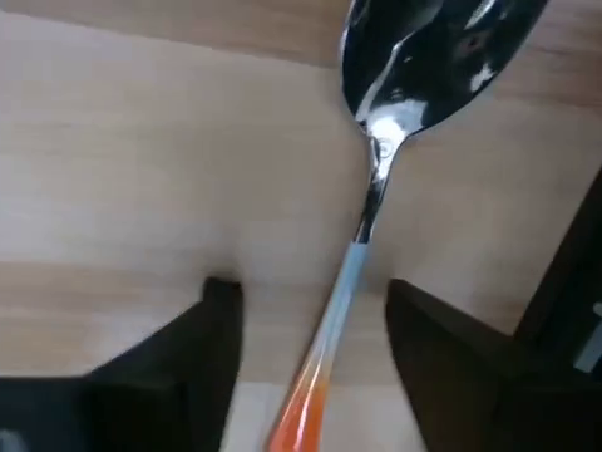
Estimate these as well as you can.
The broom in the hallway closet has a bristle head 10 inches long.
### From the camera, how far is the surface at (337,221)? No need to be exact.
roughly 10 cm

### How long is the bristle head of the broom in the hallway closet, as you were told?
10 inches

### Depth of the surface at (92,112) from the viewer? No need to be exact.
roughly 8 cm

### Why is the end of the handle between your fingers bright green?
The end of the handle is orange, not green.

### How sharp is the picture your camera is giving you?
Somewhat blurry and soft

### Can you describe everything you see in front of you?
A shiny metal spoon lies on a light wooden surface, with a handle that fades from pale blue-grey to orange. Two dark, blurry gripper fingers reach in from the bottom, on either side of the handle. Part of a black object is visible at the right edge.

